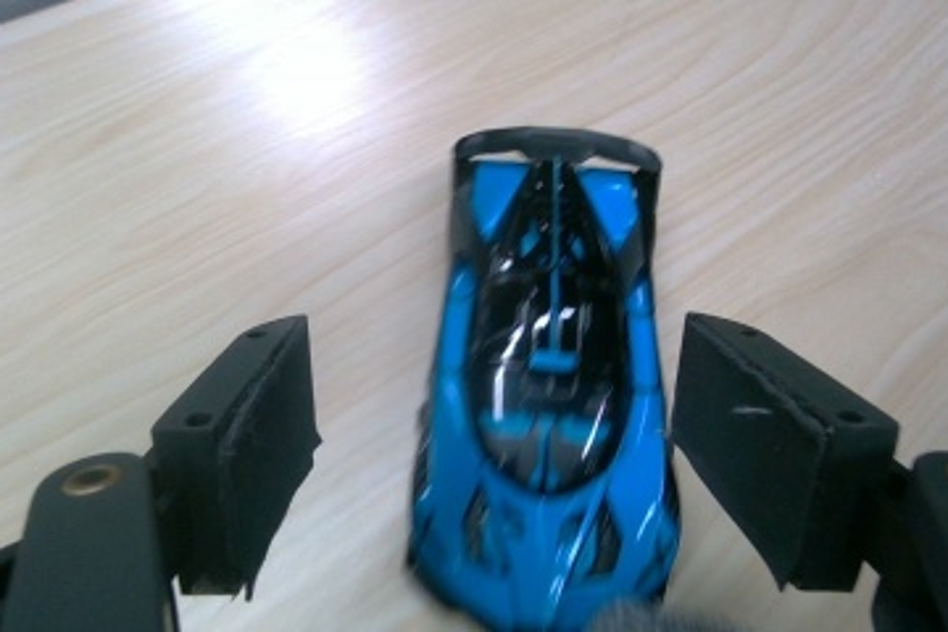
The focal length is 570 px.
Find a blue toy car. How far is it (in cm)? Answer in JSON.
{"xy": [546, 509], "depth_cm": 14.0}
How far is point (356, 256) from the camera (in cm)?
20.8
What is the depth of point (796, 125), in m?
0.24
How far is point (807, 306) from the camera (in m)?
0.19
